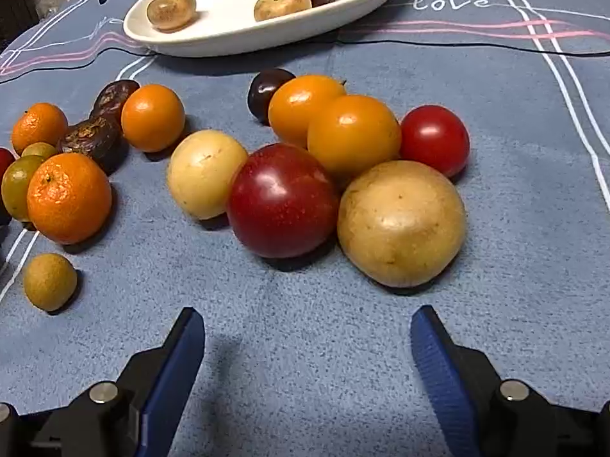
Viewing this photo the right way up, on which side of the large red fruit seen at (282, 201) does the tan round fruit seen at (400, 222) appear: right or left?
[a] right
[b] left
=> [a] right
Which direction, as seen by the camera, would carry the tan round fruit seen at (400, 222) away from the large red fruit seen at (282, 201) rather than toward it: right or left?
[a] right
[b] left
=> [a] right
